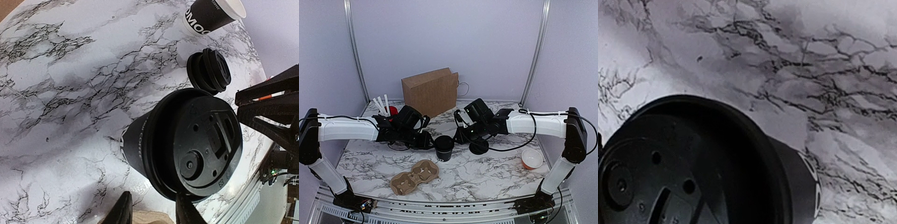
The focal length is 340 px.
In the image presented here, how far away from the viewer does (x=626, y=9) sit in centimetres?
31.7

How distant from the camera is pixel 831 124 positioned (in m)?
0.211

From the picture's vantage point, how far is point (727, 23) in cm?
25.8

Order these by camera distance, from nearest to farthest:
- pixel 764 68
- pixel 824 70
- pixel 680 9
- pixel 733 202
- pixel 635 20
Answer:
pixel 733 202, pixel 824 70, pixel 764 68, pixel 680 9, pixel 635 20

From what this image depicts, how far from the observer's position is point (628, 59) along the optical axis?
0.304m

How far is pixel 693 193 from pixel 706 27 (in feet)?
0.611

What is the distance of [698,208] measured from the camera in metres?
0.105

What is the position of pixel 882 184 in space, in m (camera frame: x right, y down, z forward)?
(0.081, 0.044, 0.191)

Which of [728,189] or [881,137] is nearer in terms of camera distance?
[728,189]

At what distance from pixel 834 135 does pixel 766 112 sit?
5.0 centimetres

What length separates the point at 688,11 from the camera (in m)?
0.279

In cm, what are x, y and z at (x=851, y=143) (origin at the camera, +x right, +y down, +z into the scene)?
(6.4, 2.0, 20.4)

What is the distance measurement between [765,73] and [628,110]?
134mm

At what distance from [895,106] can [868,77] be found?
0.026 metres

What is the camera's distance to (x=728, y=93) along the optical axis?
0.247 metres

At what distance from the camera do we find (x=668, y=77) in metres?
0.276

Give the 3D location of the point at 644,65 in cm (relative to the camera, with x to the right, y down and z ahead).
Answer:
(-9.1, -4.0, 29.2)

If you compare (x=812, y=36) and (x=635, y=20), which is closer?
(x=812, y=36)

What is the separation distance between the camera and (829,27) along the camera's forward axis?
220mm

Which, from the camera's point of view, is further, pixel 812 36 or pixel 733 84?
pixel 733 84

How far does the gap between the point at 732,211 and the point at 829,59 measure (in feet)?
0.475

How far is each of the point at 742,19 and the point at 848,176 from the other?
13.8cm

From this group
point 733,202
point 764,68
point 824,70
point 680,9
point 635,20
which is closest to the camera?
point 733,202
